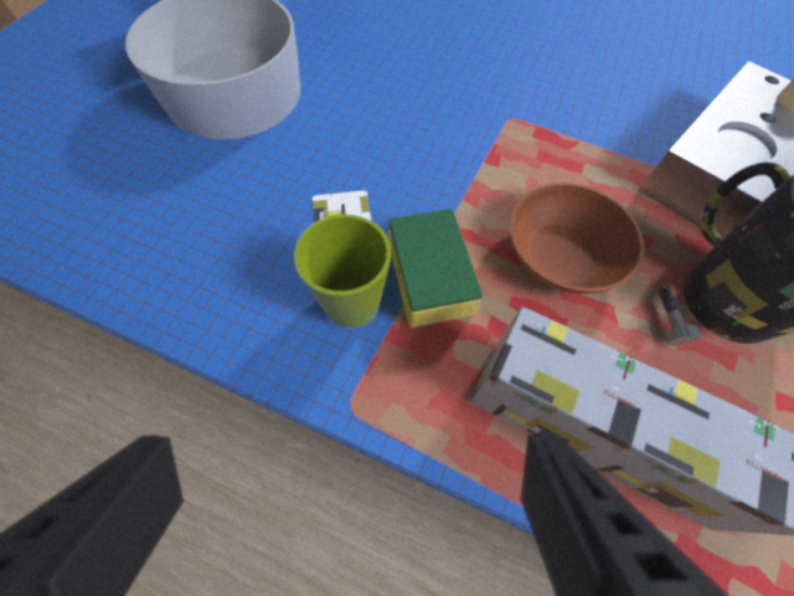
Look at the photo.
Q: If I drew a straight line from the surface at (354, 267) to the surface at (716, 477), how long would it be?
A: 27 cm
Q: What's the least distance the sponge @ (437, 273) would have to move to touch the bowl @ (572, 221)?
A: 4 cm
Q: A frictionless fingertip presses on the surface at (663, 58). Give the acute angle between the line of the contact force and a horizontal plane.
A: 90 deg
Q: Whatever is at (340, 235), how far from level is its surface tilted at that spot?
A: 82 deg
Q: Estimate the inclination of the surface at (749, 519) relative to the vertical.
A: 0 deg
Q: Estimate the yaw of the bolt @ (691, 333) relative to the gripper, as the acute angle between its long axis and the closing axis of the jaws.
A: 87 deg
